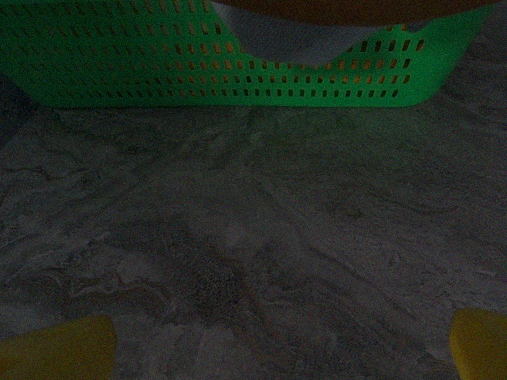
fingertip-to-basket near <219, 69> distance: 17 centimeters
